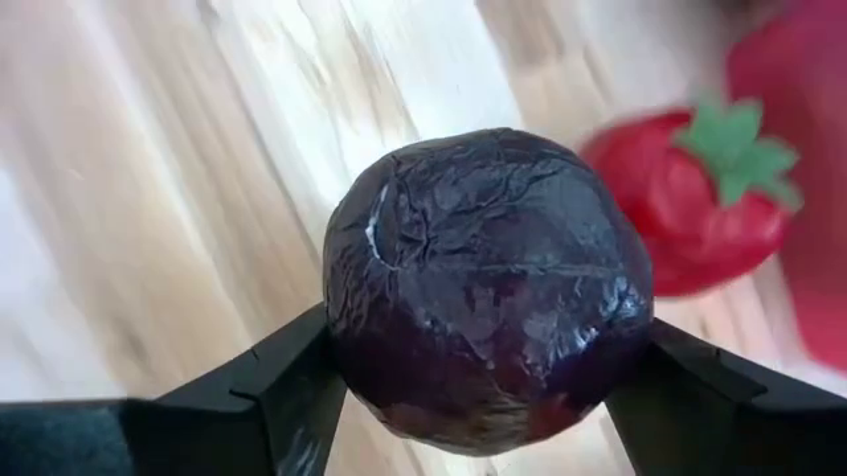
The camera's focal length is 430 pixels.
**Pick the item nearer the photo's left edge: the dark purple round cabbage or the red tomato at [710, 224]?**
The dark purple round cabbage.

**To widen the gap between the red tomato at [710, 224] and the dark purple round cabbage by moving only the red tomato at [710, 224], should it be shoved right or left in the image?**
Right.

**If the two objects were actually the same size, which would look bigger in the image, the dark purple round cabbage or the red tomato at [710, 224]?**
The dark purple round cabbage.

